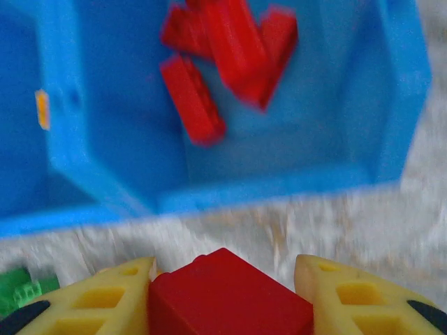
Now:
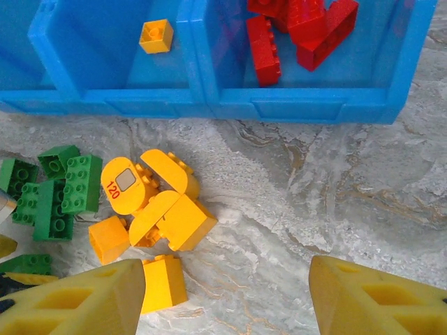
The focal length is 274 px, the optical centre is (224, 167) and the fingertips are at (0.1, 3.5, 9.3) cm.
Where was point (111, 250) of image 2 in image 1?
out of view
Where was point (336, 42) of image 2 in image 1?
[281, 68]
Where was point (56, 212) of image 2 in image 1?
out of view
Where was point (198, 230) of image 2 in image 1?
out of view
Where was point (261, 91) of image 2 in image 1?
[206, 193]
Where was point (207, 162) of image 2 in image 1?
[176, 260]
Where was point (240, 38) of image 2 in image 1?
[159, 97]
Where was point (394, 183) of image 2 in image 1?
[398, 245]
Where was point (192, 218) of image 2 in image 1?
out of view
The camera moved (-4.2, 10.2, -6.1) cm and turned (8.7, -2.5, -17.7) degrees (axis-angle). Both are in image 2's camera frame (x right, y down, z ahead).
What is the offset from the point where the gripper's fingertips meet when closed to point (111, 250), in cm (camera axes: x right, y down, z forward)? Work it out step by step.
Match in image 1: out of view, so can't triangulate
Depth by eye ~ 25.9 cm
Right of the camera = (x - centre x) * depth / focal length = (111 - 224) * 25.9 / 274 = -10.7 cm
Down from the camera = (y - centre y) * depth / focal length = (250 - 167) * 25.9 / 274 = 7.8 cm
From the fingertips = (right, down, depth) - fingertips = (-10.7, 7.8, 25.9) - (0.1, 3.5, 9.3) = (-10.8, 4.3, 16.6) cm
Is that point where the fingertips would close? no
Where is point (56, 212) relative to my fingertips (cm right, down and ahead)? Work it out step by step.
Match in image 1: out of view, so can't triangulate
Depth by eye ~ 29.0 cm
Right of the camera ~ -18.0 cm
Down from the camera ~ 4.8 cm
From the fingertips = (right, down, depth) - fingertips = (-18.0, 4.8, 29.0) - (0.1, 3.5, 9.3) = (-18.1, 1.3, 19.7) cm
Is that point where the fingertips would close? no
